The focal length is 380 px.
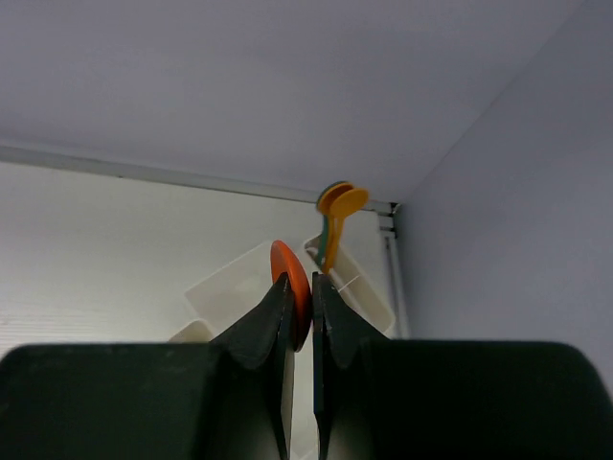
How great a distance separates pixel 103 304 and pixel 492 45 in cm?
54.0

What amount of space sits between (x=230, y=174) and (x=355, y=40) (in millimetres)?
286

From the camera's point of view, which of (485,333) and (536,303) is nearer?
(536,303)

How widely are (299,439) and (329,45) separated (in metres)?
0.440

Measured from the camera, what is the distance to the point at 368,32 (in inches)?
15.63

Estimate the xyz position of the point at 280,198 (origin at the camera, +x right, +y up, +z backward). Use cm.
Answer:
(-3.7, 4.7, -60.6)

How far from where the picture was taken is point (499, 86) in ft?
1.505

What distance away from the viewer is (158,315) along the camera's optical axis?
0.466 meters

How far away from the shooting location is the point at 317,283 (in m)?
0.127

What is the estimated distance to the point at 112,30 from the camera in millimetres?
389

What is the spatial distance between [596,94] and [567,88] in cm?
3.4

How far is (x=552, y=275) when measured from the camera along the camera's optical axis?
374mm

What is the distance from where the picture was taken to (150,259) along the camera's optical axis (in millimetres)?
498

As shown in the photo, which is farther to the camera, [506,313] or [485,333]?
[485,333]

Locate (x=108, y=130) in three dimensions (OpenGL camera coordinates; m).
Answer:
(-0.266, 0.134, -0.513)

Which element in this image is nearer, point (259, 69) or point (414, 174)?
point (259, 69)

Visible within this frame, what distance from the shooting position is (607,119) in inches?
13.26

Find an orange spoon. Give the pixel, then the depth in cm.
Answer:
(291,264), 13.8 cm
